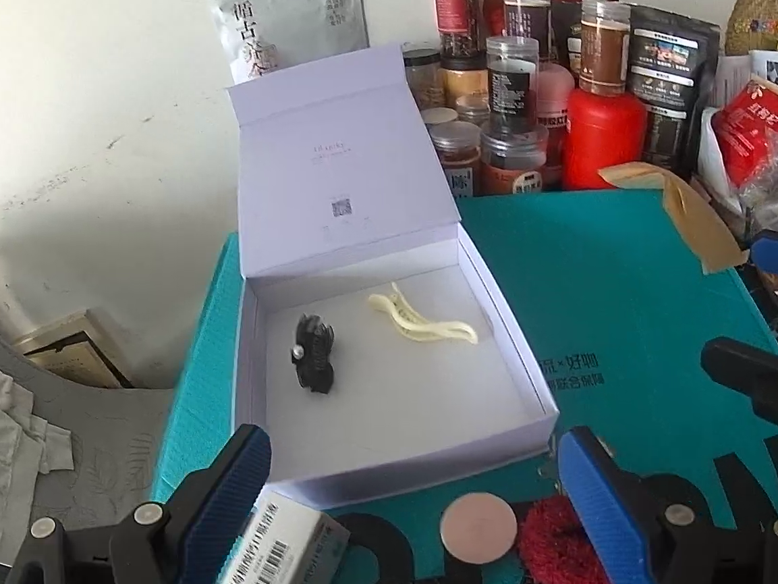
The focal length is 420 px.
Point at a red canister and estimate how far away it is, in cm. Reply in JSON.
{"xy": [607, 128], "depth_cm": 41.9}
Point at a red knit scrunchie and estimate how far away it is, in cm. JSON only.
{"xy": [558, 555], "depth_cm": 20.4}
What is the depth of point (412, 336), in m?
0.38
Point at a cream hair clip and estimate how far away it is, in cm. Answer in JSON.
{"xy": [408, 321], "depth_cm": 37.4}
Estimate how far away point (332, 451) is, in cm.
31.7
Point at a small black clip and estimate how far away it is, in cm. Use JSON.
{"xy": [314, 339], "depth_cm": 35.6}
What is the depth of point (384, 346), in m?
0.39
